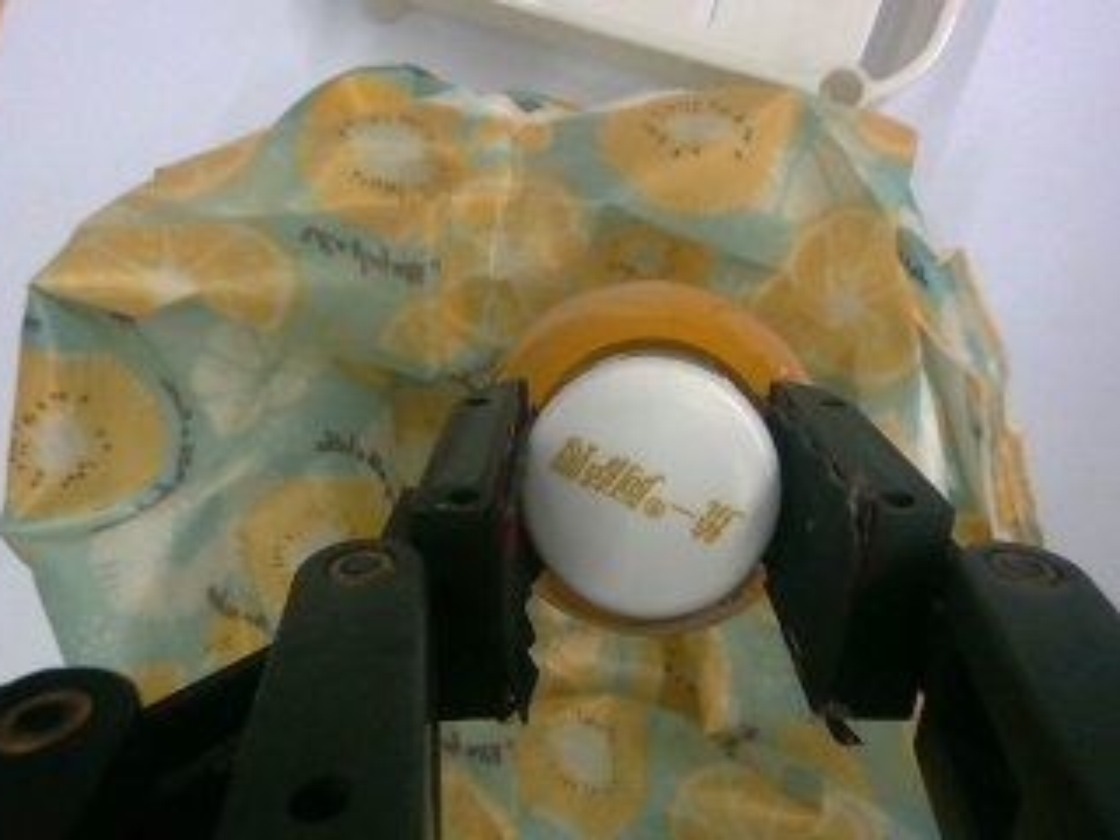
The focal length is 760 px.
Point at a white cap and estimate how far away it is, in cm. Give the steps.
Pixel: (652, 460)
Edge pixels: (651, 355), (651, 617)
Span in pixels = 617 - 355 = 262 px
Physical span ≈ 3.2 cm
Distance from the camera = focal length · physical span / span in pixels = 760 · 3.2 / 262 = 9.3 cm
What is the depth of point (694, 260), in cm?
19.8
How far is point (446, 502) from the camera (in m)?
0.08
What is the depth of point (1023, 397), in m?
0.25
